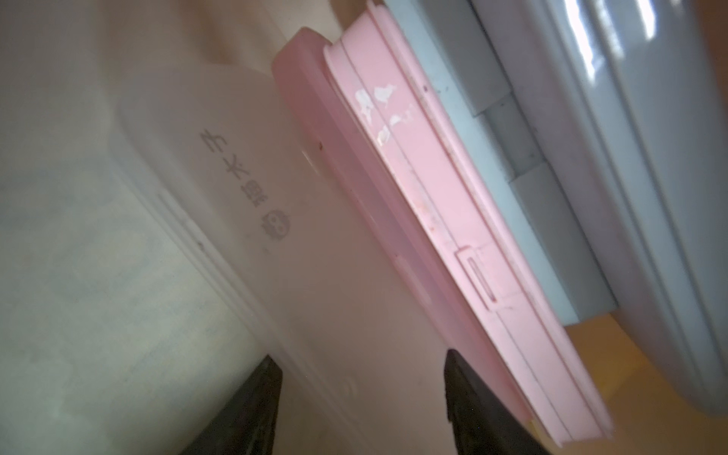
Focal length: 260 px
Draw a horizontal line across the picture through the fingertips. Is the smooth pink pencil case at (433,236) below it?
no
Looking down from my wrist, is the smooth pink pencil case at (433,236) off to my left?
no
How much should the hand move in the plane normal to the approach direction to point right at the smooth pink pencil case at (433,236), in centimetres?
2.8 centimetres right and 3.8 centimetres up
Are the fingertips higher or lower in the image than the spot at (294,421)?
higher
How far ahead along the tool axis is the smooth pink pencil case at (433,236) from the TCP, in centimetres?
2.6 centimetres
